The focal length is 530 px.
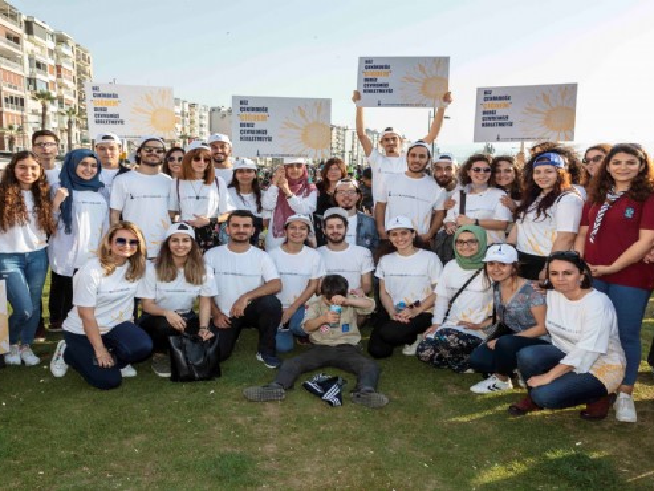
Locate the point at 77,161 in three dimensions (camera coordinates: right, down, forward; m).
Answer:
(-2.75, -0.93, 5.71)

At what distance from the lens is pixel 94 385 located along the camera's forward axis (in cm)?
502

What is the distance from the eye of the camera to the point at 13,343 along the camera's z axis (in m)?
5.57

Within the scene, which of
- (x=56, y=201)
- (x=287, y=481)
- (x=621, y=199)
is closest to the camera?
(x=287, y=481)

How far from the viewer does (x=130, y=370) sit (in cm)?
543

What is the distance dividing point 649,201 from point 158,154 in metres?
5.14

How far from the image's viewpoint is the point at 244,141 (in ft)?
28.7

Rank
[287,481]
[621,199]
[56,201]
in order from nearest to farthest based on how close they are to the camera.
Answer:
[287,481]
[621,199]
[56,201]

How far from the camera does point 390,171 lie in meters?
7.45

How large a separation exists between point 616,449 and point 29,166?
5.89m

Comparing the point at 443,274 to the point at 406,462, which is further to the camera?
the point at 443,274

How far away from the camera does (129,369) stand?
17.9 ft

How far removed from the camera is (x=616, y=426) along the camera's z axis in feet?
15.3

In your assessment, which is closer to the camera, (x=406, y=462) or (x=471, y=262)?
(x=406, y=462)

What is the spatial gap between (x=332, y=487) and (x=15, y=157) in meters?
4.46

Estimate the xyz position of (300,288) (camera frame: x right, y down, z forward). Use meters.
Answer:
(-0.32, 0.51, 6.29)

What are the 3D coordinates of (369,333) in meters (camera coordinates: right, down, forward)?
(0.55, 1.15, 7.01)

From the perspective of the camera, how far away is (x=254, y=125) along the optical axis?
28.7ft

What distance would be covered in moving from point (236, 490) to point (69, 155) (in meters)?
4.14

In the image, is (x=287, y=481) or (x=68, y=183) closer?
(x=287, y=481)

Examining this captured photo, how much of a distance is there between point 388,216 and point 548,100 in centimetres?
400

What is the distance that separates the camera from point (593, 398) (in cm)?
461

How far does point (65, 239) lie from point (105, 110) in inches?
139
